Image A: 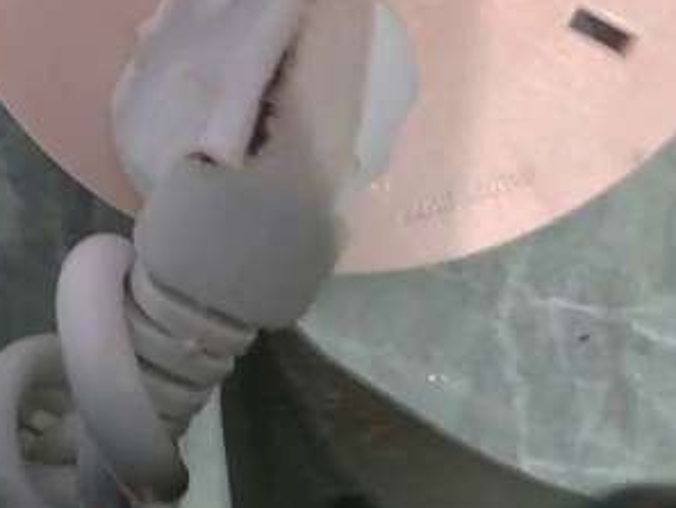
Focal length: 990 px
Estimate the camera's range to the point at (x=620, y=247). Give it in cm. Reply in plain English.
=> The point at (x=620, y=247) is at a depth of 17.4 cm.
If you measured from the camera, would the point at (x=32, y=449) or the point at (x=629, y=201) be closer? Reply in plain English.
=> In this photo, of the point at (x=32, y=449) and the point at (x=629, y=201), the one closer to the camera is the point at (x=32, y=449).
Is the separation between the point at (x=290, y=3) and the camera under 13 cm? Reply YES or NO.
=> YES.
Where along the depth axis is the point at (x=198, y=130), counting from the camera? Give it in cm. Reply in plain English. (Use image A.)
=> The depth of the point at (x=198, y=130) is 10.2 cm.
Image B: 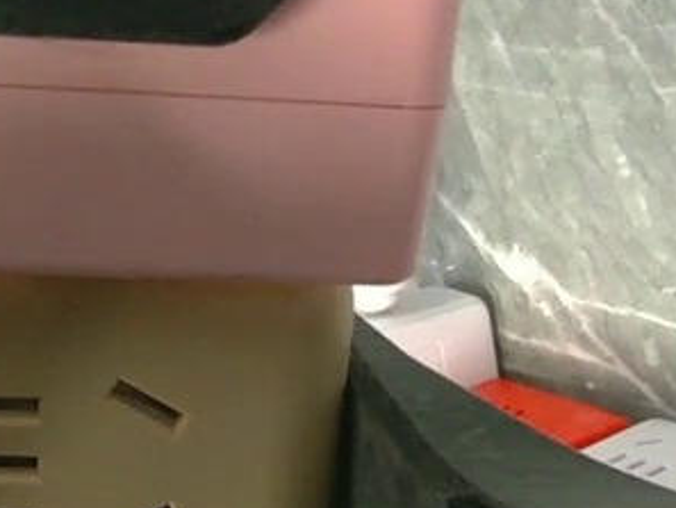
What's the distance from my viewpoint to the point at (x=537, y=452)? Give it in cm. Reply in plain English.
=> Looking through the camera, the point at (x=537, y=452) is about 9.0 cm away.
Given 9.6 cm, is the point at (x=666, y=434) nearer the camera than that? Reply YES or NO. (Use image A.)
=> NO.
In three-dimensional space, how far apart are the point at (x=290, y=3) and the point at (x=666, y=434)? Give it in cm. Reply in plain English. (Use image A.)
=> As the crow flies, the point at (x=290, y=3) to the point at (x=666, y=434) is 12.8 cm.
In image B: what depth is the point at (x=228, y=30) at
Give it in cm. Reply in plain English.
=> The depth of the point at (x=228, y=30) is 7.1 cm.
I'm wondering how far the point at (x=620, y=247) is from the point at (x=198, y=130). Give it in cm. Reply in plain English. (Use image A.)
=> Straight-line distance, the point at (x=198, y=130) to the point at (x=620, y=247): 9.4 cm.
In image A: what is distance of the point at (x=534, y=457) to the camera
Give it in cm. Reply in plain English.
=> The depth of the point at (x=534, y=457) is 19.2 cm.
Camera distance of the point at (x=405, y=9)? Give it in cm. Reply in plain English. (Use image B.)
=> The point at (x=405, y=9) appears at a camera distance of 8.1 cm.
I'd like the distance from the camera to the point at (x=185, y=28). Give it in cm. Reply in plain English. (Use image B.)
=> The camera depth at the point at (x=185, y=28) is 7.0 cm.
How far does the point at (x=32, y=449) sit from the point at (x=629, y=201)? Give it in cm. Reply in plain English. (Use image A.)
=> From the point at (x=629, y=201) to the point at (x=32, y=449) it is 10.4 cm.
